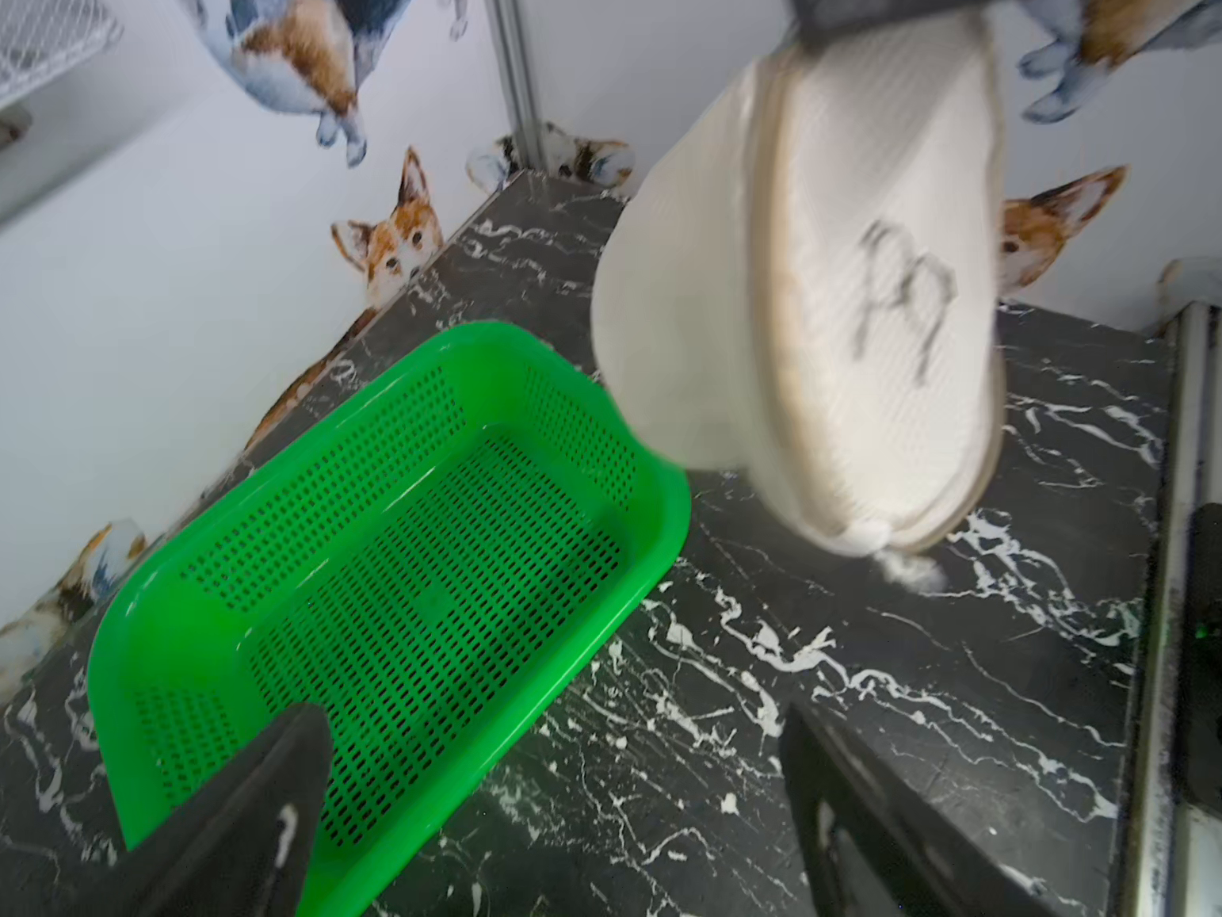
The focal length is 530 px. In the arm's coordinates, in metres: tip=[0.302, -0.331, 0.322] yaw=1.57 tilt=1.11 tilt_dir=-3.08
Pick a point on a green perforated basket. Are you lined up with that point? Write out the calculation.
Green perforated basket: pixel (408, 578)
Going straight down, the gripper lands at: (622, 820)
Error right in the image ≈ -0.166 m
Error up in the image ≈ 0.158 m
Image right, in the arm's axes = (cos(yaw), sin(yaw)) = (cos(1.57), sin(1.57)) = (0.001, 1.000)
Image up, in the arm's axes = (-sin(yaw), cos(yaw)) = (-1.000, 0.001)
Move = error right × image right + error up × image up = -0.166 × (0.001, 1.000) + 0.158 × (-1.000, 0.001) = (-0.158, -0.166) m
Goal = tip + move = (0.302, -0.331) + (-0.158, -0.166) = (0.144, -0.497) m
Length of the move = √((-0.158)² + (-0.166)²) = 0.229 m
Lined up (within 0.02 m)? 0.229 ≥ 0.02, so no
